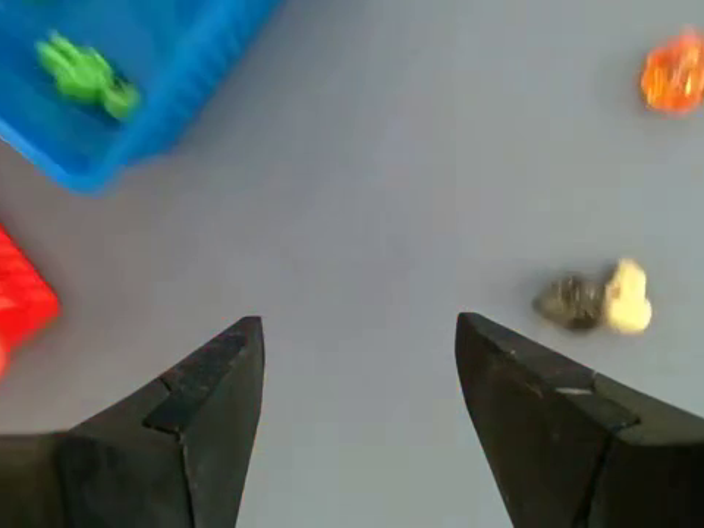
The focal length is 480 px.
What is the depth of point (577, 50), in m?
0.168
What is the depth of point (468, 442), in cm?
18.5
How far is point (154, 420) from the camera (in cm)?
6.2
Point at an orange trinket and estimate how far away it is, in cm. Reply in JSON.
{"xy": [682, 71], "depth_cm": 16.0}
